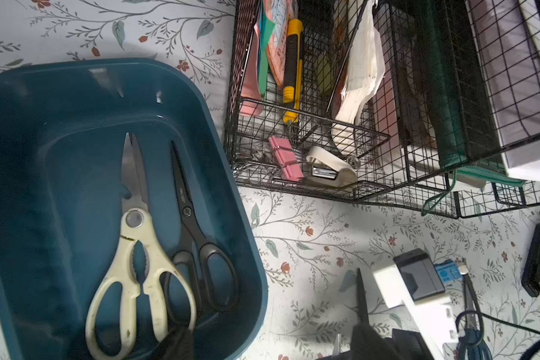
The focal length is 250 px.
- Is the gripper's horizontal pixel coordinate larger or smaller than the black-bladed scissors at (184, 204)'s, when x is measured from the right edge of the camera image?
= smaller
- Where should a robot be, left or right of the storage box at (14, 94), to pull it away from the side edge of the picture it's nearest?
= right
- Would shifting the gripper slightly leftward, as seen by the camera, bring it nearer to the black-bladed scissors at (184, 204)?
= yes
